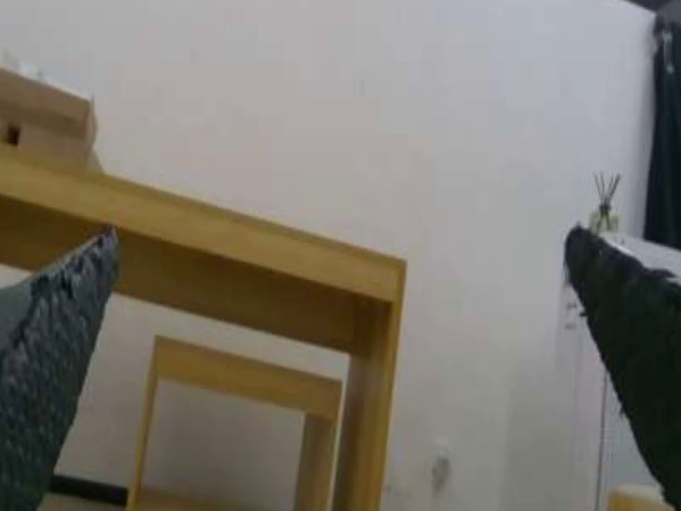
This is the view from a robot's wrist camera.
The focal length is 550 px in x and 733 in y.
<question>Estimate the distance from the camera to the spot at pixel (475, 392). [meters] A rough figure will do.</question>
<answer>2.3</answer>
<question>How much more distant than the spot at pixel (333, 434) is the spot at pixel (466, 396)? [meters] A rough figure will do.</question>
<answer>0.7</answer>
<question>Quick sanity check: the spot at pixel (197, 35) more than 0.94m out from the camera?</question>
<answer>Yes.</answer>
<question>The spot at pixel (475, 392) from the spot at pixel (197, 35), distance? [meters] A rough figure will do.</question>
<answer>1.6</answer>
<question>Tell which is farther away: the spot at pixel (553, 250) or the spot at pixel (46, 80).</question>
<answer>spot at pixel (553, 250)</answer>
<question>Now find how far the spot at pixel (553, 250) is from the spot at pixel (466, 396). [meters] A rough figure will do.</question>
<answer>0.6</answer>
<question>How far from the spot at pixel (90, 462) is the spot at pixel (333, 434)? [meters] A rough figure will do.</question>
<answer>0.9</answer>
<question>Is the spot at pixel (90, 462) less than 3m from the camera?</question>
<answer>Yes.</answer>
